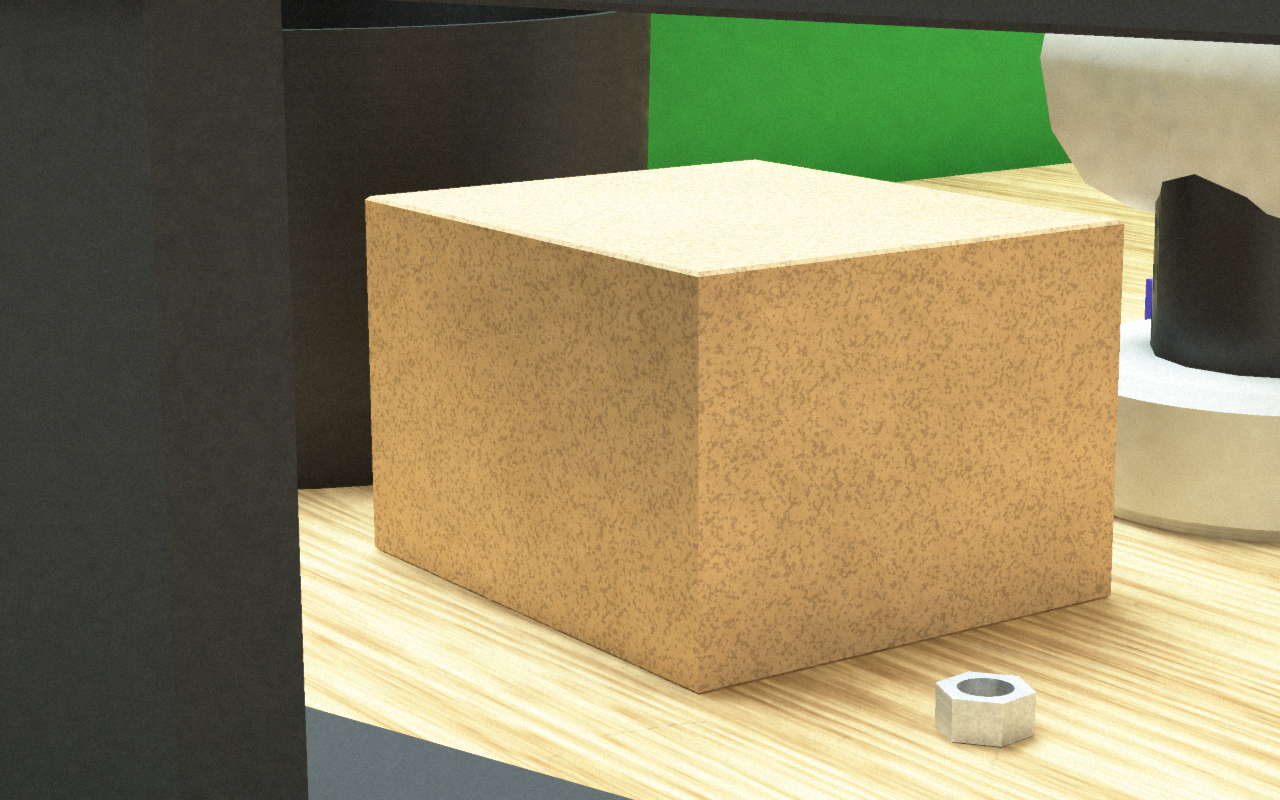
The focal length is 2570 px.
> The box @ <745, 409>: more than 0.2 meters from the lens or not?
yes
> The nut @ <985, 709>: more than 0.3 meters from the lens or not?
yes
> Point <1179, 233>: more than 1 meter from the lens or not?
no
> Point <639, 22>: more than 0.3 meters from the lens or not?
yes
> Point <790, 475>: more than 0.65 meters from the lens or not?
no
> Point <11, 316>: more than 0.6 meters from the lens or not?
no
